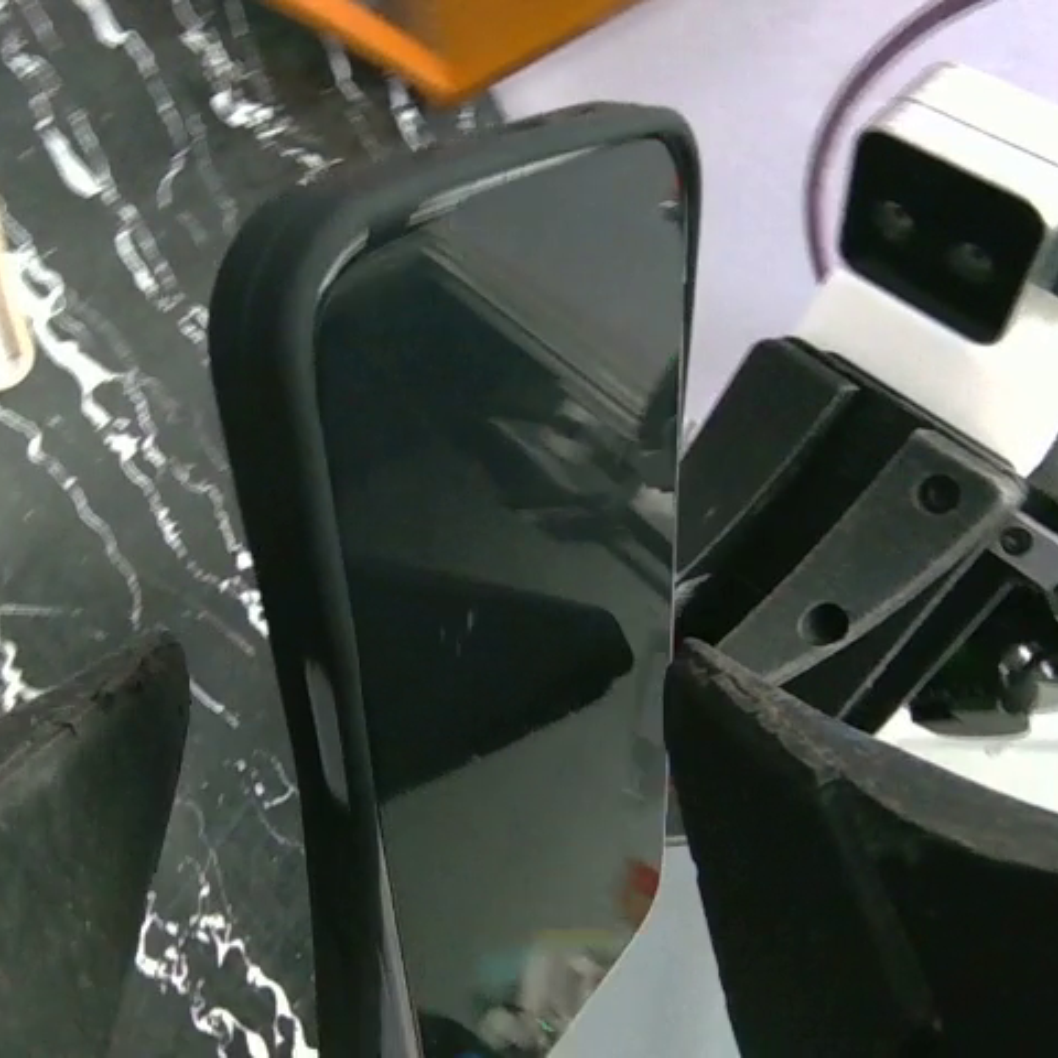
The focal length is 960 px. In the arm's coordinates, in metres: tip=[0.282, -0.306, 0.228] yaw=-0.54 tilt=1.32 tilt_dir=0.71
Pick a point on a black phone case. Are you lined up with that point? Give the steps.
Black phone case: at (333, 219)
Going straight down, the gripper lands at: (421, 651)
Gap right in the image ≈ -0.067 m
Gap up in the image ≈ 0.022 m
Image right, in the arm's axes = (cos(yaw), sin(yaw)) = (cos(-0.54), sin(-0.54)) = (0.858, -0.514)
Image up, in the arm's axes = (-sin(yaw), cos(yaw)) = (0.514, 0.858)
Move = gap right * image right + gap up * image up = -0.067 * (0.858, -0.514) + 0.022 * (0.514, 0.858) = (-0.046, 0.053) m
New position = tip + move = (0.282, -0.306) + (-0.046, 0.053) = (0.236, -0.253) m
Distance to move = sqrt((-0.046)^2 + 0.053^2) = 0.070 m
Lined up (within 0.02 m)? 0.070 >= 0.02, so no
